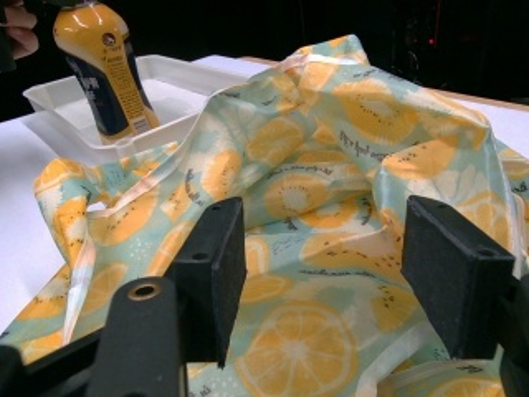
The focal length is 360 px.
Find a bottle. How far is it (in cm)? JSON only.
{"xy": [103, 75], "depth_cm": 32.5}
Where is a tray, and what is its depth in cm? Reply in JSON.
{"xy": [169, 75], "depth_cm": 58.2}
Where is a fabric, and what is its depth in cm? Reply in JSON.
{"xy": [316, 157], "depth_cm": 25.7}
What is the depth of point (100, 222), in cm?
19.9
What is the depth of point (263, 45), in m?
1.444
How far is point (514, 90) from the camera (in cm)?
175.0
